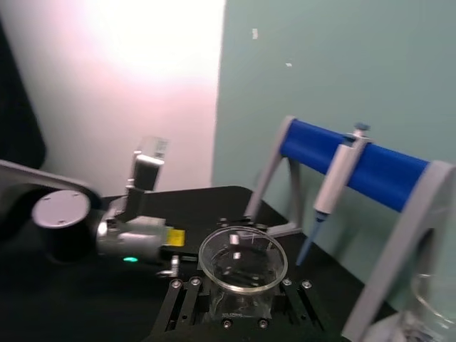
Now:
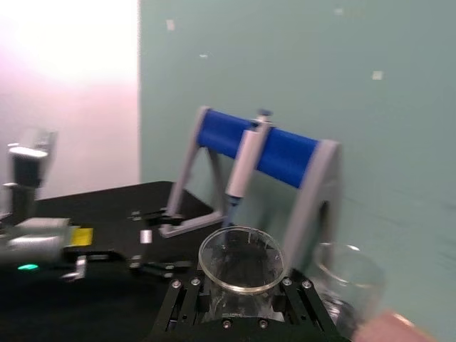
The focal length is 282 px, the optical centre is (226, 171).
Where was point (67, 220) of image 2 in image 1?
[164, 221]
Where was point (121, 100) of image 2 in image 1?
[200, 105]
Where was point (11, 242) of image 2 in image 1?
[121, 236]
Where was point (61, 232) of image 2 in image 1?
[159, 231]
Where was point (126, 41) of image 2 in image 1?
[209, 50]
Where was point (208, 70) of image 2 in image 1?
[292, 79]
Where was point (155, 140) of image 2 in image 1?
[230, 145]
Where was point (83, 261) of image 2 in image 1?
[176, 260]
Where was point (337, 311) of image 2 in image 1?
out of view
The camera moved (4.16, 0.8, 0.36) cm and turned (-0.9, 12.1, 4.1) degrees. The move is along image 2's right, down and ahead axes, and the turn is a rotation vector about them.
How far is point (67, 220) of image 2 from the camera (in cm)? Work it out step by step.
In image 1: (164, 221)
Lens distortion: small
Corrected for the turn = (164, 221) rotated by (0.9, -12.1, -4.1) degrees = (102, 227)
Shift in x = 102 - 67 = 35 px
Pixels from centre = 102 - 226 = -124 px
Depth = (focal length · move right - pixels from centre · move ahead) / shift = (282 · 4.16 - (-124) · 0.36) / 35 = (1173.12 - (-44.64)) / 35 = 1217.76 / 35 = 34.8 cm
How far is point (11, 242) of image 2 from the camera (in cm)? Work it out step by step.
In image 1: (121, 236)
Lens distortion: small
Corrected for the turn = (121, 236) rotated by (0.9, -12.1, -4.1) degrees = (52, 249)
Shift in x = 52 - 11 = 41 px
Pixels from centre = 52 - 226 = -174 px
Depth = (focal length · move right - pixels from centre · move ahead) / shift = (282 · 4.16 - (-174) · 0.36) / 41 = (1173.12 - (-62.64)) / 41 = 1235.76 / 41 = 30.1 cm
